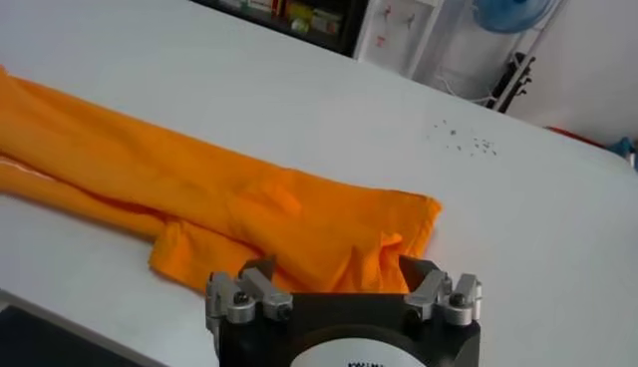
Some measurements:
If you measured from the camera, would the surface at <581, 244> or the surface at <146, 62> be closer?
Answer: The surface at <581, 244> is closest.
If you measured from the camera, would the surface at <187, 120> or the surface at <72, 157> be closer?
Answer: The surface at <72, 157> is closest.
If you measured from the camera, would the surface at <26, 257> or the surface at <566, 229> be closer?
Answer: The surface at <26, 257> is closest.
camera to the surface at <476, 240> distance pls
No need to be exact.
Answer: I'd estimate 35 centimeters.
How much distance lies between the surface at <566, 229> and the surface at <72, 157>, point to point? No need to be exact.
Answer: Approximately 56 centimeters.
